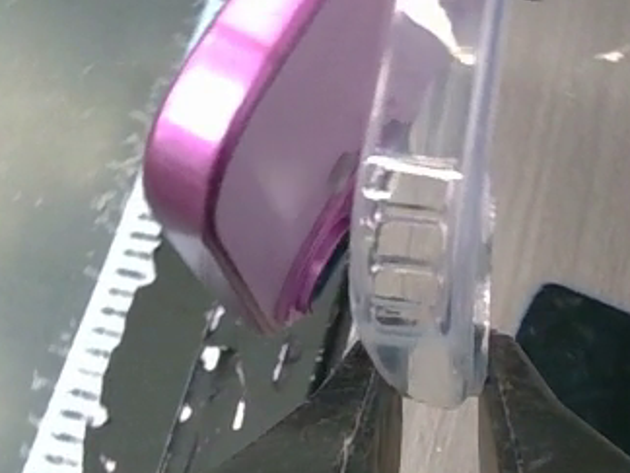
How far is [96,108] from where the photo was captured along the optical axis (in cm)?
50.8

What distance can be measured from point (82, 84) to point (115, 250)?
0.109 meters

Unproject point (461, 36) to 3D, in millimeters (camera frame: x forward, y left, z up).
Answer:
(80, -14, 19)

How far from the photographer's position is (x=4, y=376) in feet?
1.501

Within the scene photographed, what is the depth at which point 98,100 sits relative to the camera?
0.509m

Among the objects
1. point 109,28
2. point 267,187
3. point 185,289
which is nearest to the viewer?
point 267,187

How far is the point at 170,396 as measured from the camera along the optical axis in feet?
1.425

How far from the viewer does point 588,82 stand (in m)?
0.454

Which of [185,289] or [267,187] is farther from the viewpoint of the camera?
[185,289]

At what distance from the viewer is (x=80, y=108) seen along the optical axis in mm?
510

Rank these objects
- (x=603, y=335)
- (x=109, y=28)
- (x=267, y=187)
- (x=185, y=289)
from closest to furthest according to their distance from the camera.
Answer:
(x=267, y=187)
(x=603, y=335)
(x=185, y=289)
(x=109, y=28)

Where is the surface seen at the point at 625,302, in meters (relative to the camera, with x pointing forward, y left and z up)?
(0.405, -0.156, -0.033)

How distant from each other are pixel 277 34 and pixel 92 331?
1.325ft

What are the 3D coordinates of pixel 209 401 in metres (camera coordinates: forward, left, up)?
(0.431, 0.051, -0.082)

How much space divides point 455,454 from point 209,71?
35.1 cm

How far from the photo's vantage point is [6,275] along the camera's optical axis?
18.88 inches

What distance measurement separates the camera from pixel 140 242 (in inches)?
18.50

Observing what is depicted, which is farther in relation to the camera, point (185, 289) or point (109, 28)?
point (109, 28)

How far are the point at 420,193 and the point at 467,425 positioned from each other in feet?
1.109

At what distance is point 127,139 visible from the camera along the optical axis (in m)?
0.496

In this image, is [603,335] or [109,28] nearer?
[603,335]

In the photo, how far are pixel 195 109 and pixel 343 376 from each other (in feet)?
0.171

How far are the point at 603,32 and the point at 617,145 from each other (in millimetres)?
73
